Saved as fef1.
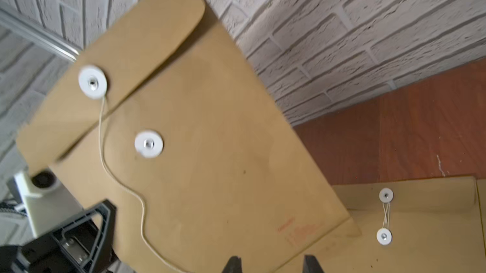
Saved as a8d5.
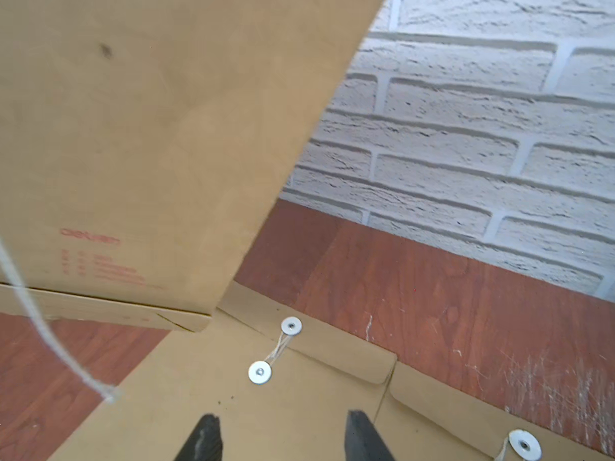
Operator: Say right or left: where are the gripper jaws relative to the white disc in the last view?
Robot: Left
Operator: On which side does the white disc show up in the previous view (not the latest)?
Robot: Left
